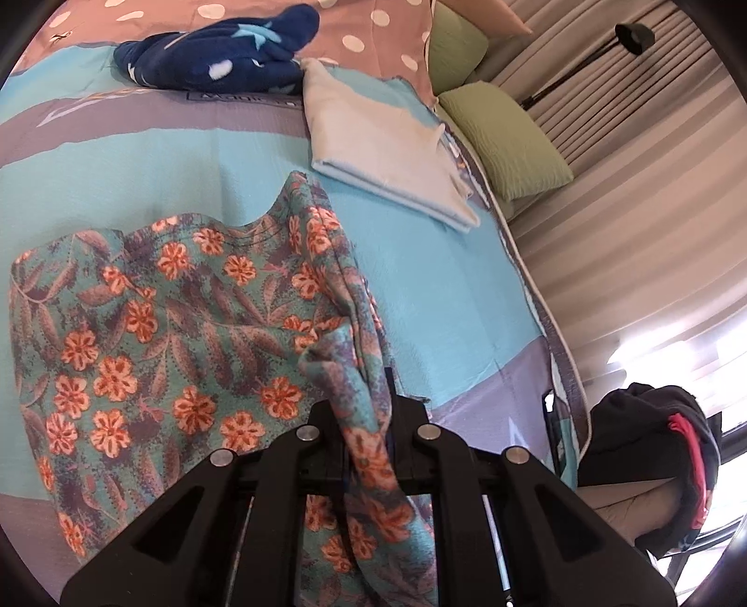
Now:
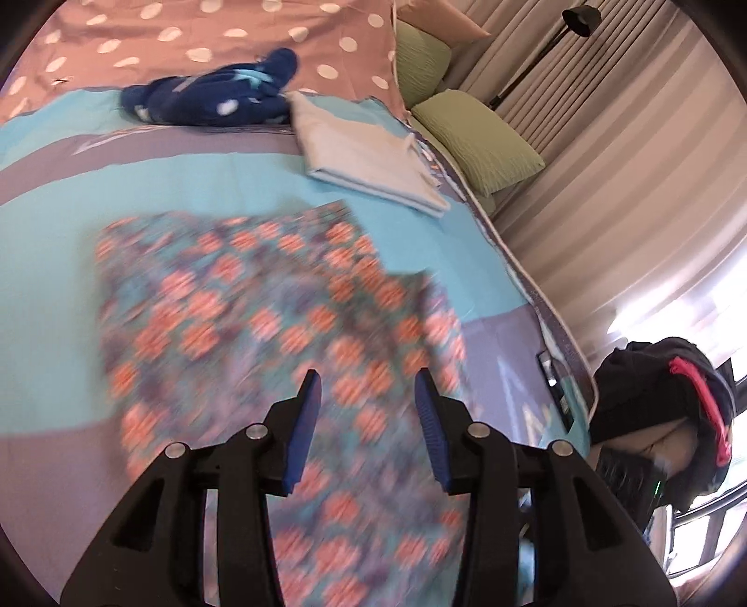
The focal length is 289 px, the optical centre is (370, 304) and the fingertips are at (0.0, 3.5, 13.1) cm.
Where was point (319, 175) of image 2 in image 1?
[326, 169]
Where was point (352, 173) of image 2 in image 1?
[368, 170]
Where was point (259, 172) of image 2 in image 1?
[246, 159]
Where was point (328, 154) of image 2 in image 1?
[341, 141]
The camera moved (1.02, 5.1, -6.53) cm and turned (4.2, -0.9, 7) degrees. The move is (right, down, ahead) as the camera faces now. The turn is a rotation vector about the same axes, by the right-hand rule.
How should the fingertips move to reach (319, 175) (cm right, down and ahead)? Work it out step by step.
In image 1: (326, 169)
Lens distortion: too large to triangulate
Depth by eye ≈ 28.4 cm
Right of the camera ≈ -5.5 cm
Down from the camera ≈ -13.8 cm
From the fingertips = (right, down, depth) - fingertips = (-5.5, -13.8, 28.4) - (0.0, 3.5, 13.1) = (-5.5, -17.3, 15.3) cm
Between the fingers? no
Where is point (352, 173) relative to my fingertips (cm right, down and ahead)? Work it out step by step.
In image 1: (368, 170)
Lens distortion: too large to triangulate
Depth by eye ≈ 30.2 cm
Right of the camera ≈ -2.0 cm
Down from the camera ≈ -14.8 cm
From the fingertips = (right, down, depth) - fingertips = (-2.0, -14.8, 30.2) - (0.0, 3.5, 13.1) = (-2.0, -18.3, 17.1) cm
Between the fingers? no
